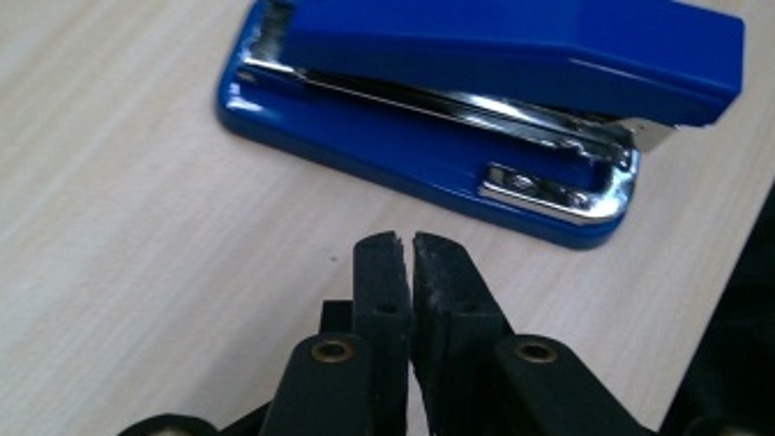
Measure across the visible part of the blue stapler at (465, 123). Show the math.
Actual size ~ 13.1 cm
Opposite edges: (224, 123), (711, 123)
Size in the image = 711 - 224 = 487 px
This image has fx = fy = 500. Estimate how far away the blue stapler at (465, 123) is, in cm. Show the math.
Depth = focal length * actual size / size in the image = 500 * 13.1 / 487 = 13.4 cm
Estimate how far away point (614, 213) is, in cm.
15.4
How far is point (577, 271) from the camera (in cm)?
16.0
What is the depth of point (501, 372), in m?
0.071
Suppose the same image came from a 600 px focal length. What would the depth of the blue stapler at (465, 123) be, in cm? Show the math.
Depth = focal length * actual size / size in the image = 600 * 13.1 / 487 = 16.1 cm
